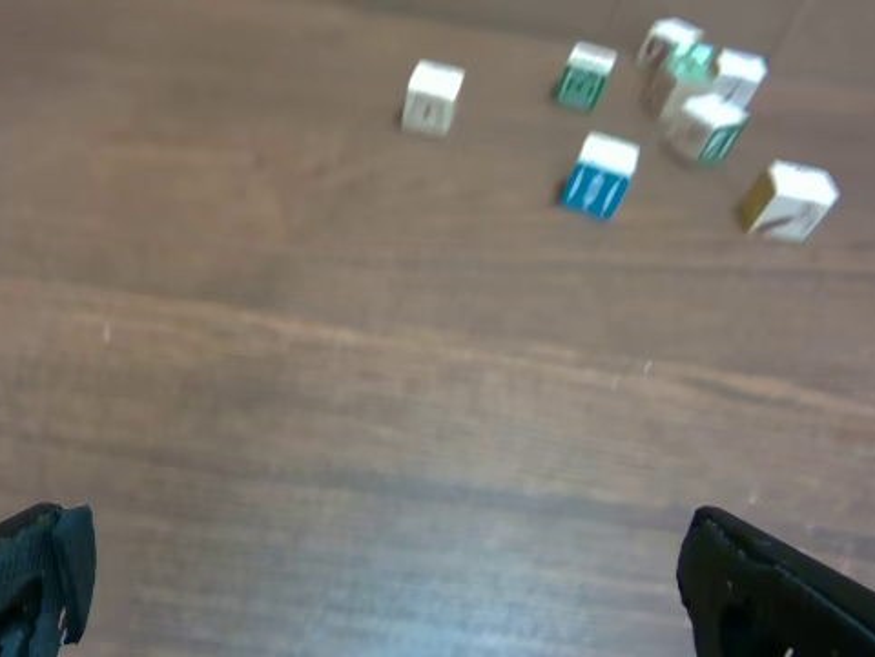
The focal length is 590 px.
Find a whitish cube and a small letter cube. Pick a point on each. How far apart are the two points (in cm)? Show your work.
Whitish cube: pixel (790, 199), depth ~ 32.7 cm
Small letter cube: pixel (595, 185), depth ~ 32.8 cm
Difference in the image plane ~ 11.0 cm
Depth difference = 32.8 - 32.7 = 0.1 cm
Distance = sqrt(difference in the image plane**2 + depth difference**2) = sqrt(11.0**2 + 0.1**2) = 11.0 cm
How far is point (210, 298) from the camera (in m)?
0.262
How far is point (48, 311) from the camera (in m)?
0.247
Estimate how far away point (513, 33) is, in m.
0.522
